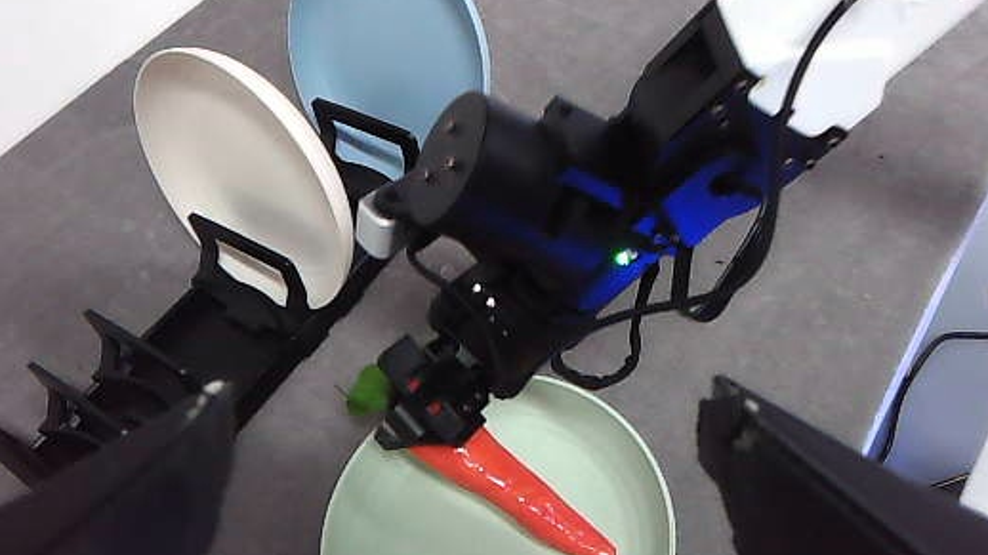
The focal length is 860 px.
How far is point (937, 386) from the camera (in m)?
1.339
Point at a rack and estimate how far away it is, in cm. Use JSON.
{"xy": [132, 384], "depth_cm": 59.8}
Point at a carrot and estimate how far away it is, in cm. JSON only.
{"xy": [515, 485], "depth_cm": 49.2}
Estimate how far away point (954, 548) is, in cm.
8.2
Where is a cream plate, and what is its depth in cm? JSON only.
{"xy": [235, 168], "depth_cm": 62.0}
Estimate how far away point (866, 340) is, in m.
0.555
